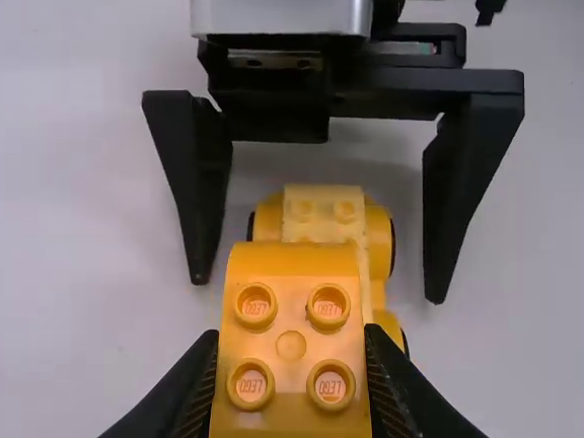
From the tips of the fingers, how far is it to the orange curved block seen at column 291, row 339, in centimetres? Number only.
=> 1.2
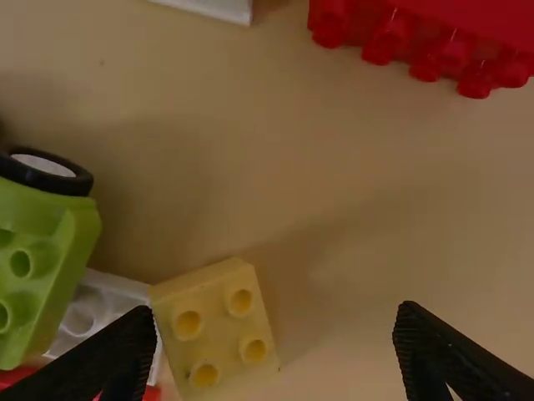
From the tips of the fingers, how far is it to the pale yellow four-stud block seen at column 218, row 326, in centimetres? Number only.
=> 1.8
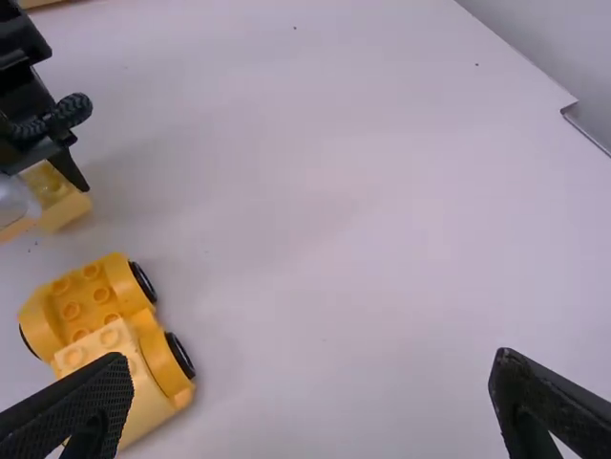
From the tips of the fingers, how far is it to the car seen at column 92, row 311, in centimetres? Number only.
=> 15.0
